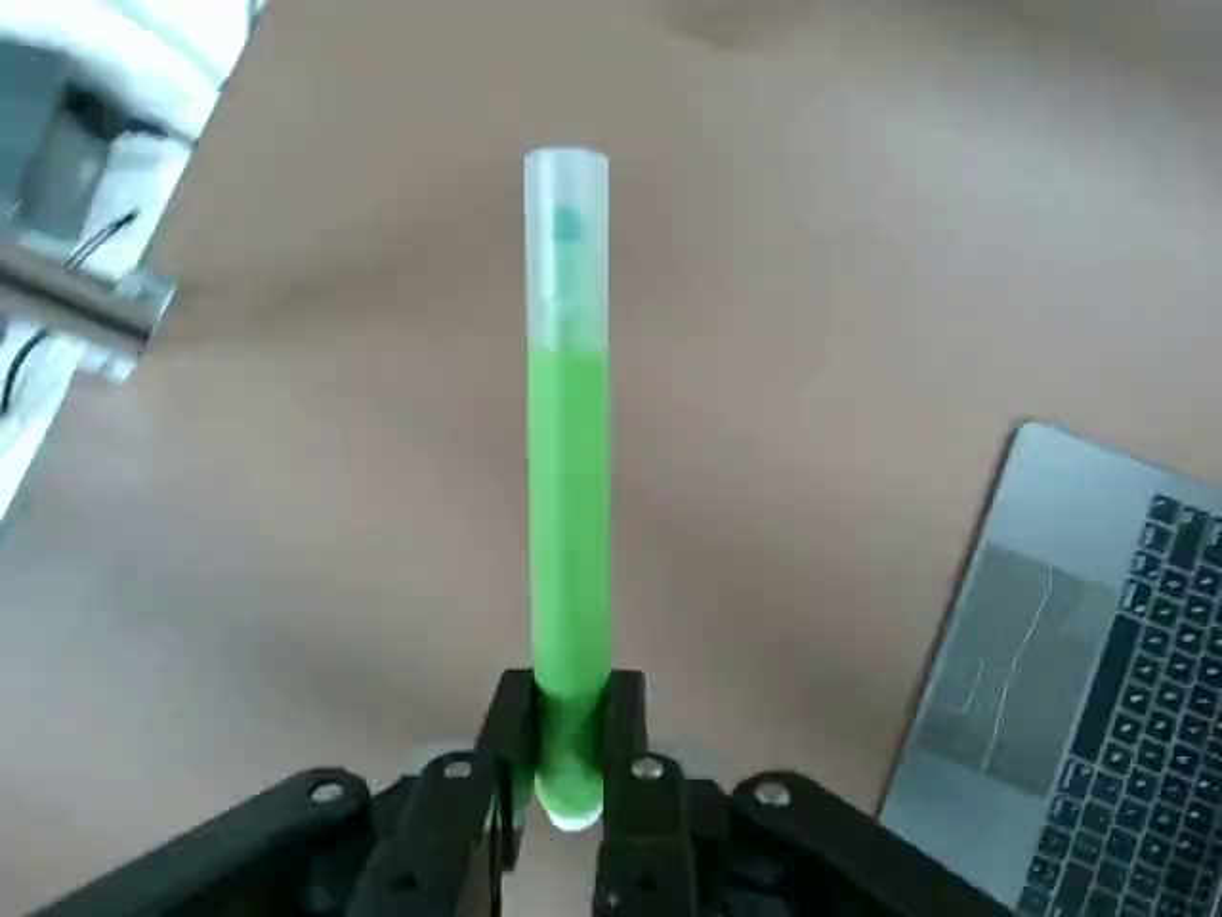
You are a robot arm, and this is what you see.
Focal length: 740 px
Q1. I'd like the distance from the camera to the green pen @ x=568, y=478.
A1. 13.4 cm

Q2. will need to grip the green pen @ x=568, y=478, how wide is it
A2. 1.5 cm

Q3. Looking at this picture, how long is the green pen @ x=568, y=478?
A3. 12.9 cm

